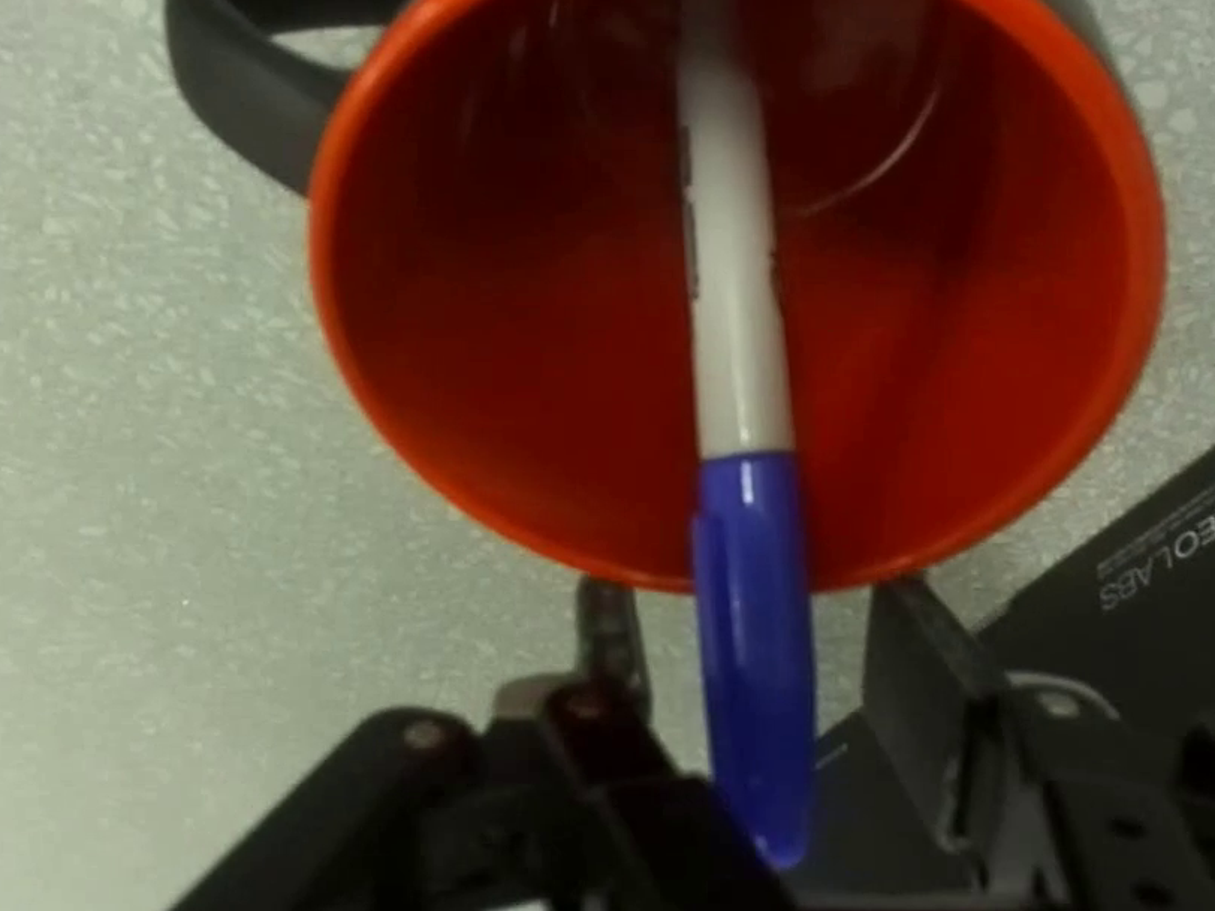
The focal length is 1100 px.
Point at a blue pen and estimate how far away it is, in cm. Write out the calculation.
Pixel: (750, 543)
Opposite edges: (699, 421), (790, 413)
Size in the image = √((790 - 699)² + (421 - 413)²) = 91 px
True size ≈ 1.1 cm
Distance = focal length × true size / size in the image = 1100 × 1.1 / 91 = 13.3 cm
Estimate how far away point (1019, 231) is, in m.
0.138
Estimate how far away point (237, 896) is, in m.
0.094
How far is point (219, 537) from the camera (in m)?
0.313
